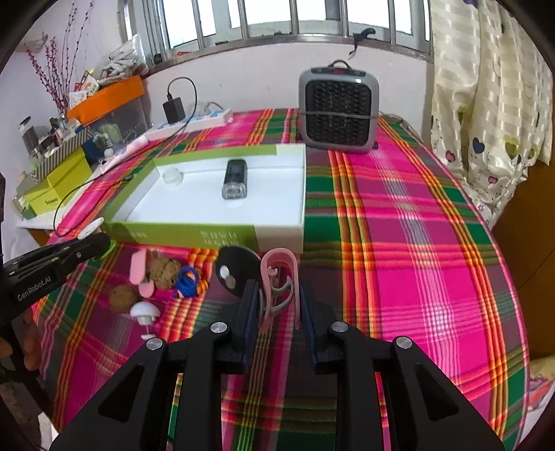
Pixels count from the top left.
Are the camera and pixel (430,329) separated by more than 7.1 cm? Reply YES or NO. YES
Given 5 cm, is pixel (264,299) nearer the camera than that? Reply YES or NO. NO
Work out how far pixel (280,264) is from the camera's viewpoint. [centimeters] Approximately 12.7 cm.
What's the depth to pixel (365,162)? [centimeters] Roughly 28.0 cm.
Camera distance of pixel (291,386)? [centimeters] I'd estimate 11.3 cm.
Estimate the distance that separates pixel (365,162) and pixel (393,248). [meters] Looks like 0.157 m.
